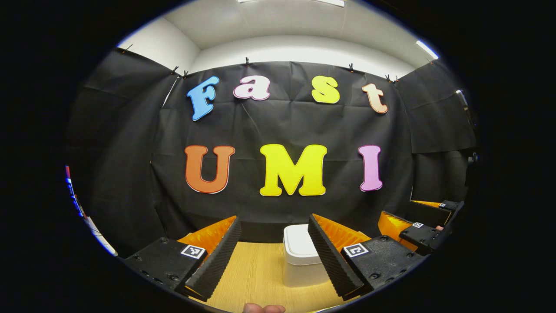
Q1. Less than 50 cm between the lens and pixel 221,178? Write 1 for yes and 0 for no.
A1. 0

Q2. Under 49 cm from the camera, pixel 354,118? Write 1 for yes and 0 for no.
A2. 0

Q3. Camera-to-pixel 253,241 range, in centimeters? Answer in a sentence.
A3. Pixel 253,241 is at a depth of 62.3 cm.

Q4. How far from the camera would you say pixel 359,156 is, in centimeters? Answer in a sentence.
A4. Looking through the camera, pixel 359,156 is about 66.9 cm away.

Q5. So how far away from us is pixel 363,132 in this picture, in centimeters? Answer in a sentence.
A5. The camera is separated from pixel 363,132 by 67.9 cm.

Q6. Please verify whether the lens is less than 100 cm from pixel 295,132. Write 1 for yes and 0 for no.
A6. 1

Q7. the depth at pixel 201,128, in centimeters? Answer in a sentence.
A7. From the viewpoint of this photo, pixel 201,128 is 67.1 cm away.

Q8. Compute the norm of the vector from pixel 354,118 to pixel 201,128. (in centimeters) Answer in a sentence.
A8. Going straight from pixel 354,118 to pixel 201,128 covers 87.0 cm.

